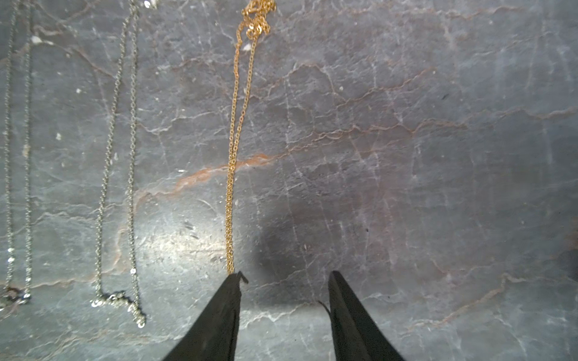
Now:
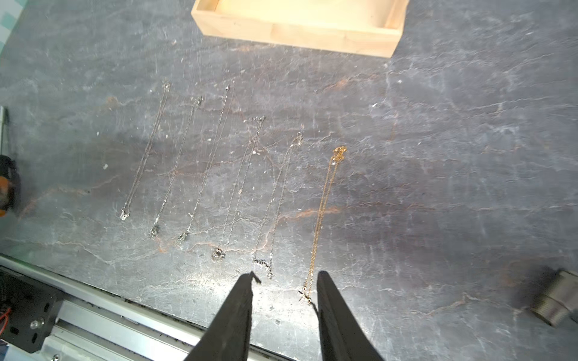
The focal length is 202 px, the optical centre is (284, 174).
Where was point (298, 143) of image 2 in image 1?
[151, 2]
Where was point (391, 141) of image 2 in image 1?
out of view
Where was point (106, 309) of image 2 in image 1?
out of view
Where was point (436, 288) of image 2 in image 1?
[459, 275]
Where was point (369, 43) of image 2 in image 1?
out of view
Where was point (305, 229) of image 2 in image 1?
[201, 212]
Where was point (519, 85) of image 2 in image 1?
out of view
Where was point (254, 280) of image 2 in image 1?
[109, 333]
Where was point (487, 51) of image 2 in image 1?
out of view
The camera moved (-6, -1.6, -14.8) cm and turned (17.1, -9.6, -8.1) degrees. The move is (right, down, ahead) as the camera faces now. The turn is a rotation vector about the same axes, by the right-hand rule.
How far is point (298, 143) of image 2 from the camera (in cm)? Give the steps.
Match in image 1: (151, 2)
Lens distortion: small, but non-square pixels can throw off triangulation
Depth: about 28.6 cm
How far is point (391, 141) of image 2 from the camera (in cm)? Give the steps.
Match in image 1: out of view, so can't triangulate
Depth: about 26.9 cm
